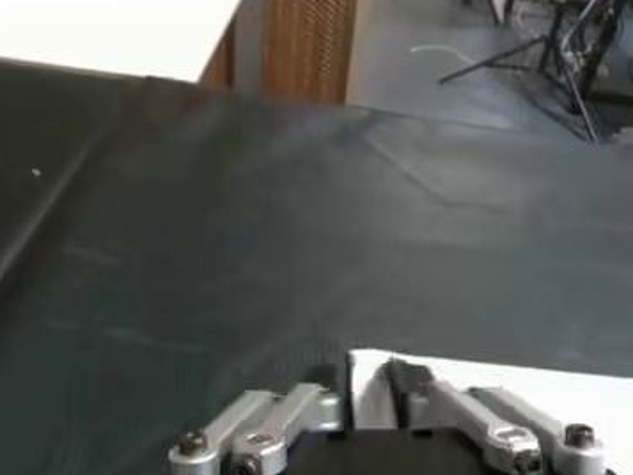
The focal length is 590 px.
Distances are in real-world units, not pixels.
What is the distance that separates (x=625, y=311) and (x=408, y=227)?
4.32 inches

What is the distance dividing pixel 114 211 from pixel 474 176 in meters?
0.196

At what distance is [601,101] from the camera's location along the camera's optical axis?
220.6cm

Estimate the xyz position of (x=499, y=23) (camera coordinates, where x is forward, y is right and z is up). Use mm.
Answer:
(2800, 897, 1045)

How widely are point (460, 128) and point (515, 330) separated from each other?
0.165 metres

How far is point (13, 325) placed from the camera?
9.13 inches

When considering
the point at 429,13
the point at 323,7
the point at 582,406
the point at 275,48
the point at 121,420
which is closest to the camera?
the point at 121,420

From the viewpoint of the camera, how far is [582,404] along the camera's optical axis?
245 mm

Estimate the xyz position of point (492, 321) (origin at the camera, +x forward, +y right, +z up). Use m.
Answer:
(0.254, 0.078, -0.037)

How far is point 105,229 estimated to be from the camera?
276 millimetres

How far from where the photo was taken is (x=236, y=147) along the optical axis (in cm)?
33.3

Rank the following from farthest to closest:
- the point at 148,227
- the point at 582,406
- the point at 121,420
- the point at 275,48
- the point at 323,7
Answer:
the point at 275,48
the point at 323,7
the point at 148,227
the point at 582,406
the point at 121,420

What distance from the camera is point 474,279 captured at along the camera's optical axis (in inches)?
10.72

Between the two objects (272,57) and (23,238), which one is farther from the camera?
(272,57)

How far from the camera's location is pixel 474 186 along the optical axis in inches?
12.85

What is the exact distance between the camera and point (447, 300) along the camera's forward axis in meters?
0.261

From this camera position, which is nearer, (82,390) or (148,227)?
(82,390)

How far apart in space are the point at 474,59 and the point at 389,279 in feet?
7.906

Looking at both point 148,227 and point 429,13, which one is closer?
point 148,227

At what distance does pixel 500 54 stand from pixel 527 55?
0.384 ft

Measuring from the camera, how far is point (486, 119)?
6.728 ft

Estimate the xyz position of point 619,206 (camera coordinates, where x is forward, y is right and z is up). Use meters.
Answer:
(0.327, 0.176, 0.018)

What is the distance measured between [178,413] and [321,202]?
13.5 cm
